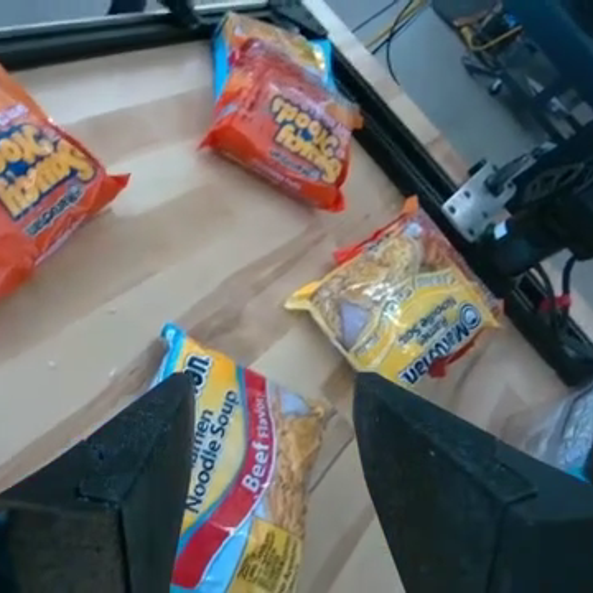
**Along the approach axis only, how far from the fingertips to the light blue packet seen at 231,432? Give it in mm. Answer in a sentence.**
The axial distance from the jaws to the light blue packet seen at 231,432 is 152 millimetres.

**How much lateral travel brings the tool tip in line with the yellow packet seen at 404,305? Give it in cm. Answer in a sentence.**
The lateral move that lines the hand up with the yellow packet seen at 404,305 is 12.2 centimetres right.

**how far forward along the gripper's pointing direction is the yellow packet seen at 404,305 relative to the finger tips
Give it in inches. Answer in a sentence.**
The axial distance from the jaws to the yellow packet seen at 404,305 is 11.0 inches.

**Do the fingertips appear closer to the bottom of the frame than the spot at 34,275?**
Yes.

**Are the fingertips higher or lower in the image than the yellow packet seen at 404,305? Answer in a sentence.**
In the image, the fingertips appear lower than the yellow packet seen at 404,305.

